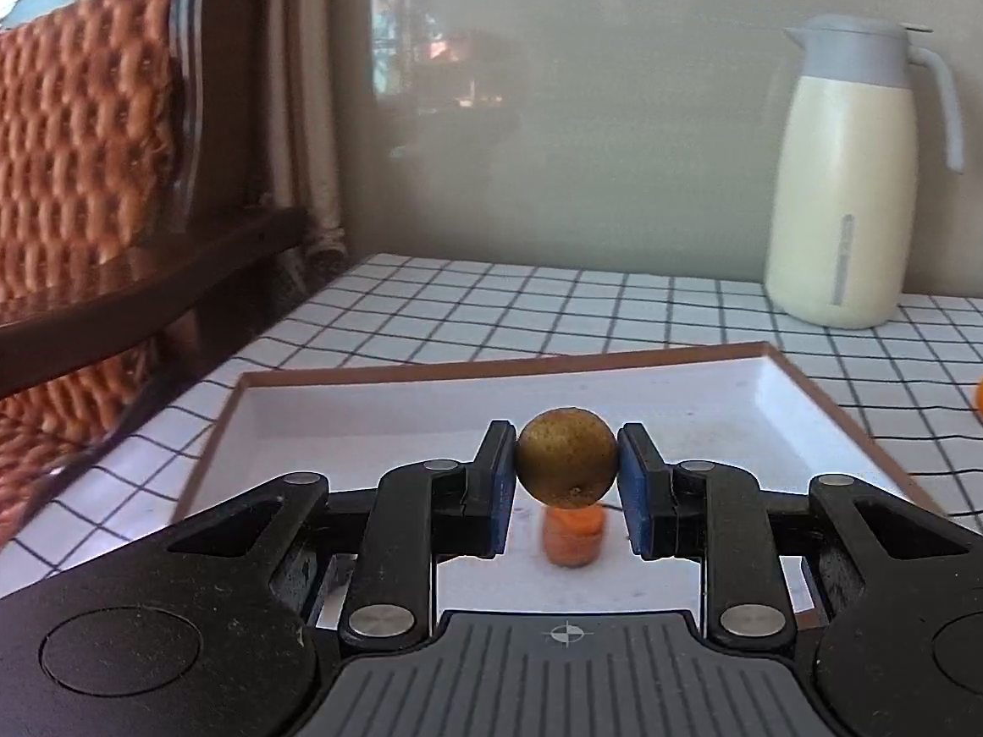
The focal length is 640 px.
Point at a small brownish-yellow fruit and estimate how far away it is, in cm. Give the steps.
Pixel: (566, 448)
Opposite edges: (567, 408), (567, 508)
Size in pixels = 508 - 408 = 100 px
Real size ≈ 2.2 cm
Distance = focal length × real size / size in pixels = 640 × 2.2 / 100 = 14.1 cm
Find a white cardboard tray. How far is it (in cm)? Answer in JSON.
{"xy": [735, 405], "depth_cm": 40.3}
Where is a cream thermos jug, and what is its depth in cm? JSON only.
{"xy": [847, 153], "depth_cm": 48.2}
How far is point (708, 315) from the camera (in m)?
0.56
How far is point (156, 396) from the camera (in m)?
0.52
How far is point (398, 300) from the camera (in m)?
0.58
